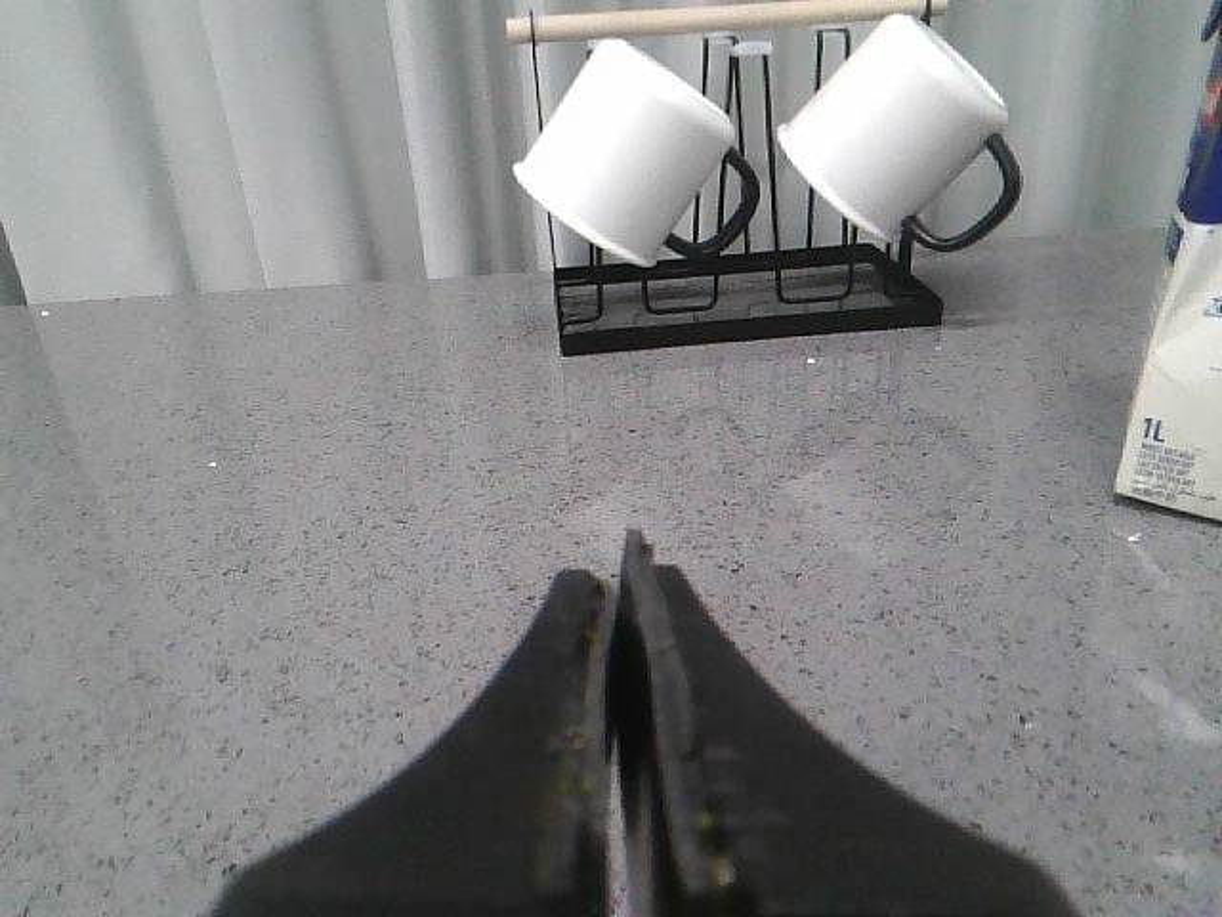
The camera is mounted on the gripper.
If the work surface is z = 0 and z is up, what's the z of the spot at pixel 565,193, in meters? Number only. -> 0.100
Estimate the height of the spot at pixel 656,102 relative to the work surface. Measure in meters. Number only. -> 0.142
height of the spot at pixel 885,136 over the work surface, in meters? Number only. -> 0.116
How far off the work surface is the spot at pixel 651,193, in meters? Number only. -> 0.097
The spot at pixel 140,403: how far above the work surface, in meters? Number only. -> 0.000
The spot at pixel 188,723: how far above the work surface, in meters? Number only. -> 0.000
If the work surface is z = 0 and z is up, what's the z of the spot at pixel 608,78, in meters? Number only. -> 0.153
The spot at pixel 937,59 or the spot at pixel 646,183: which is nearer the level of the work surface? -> spot at pixel 646,183
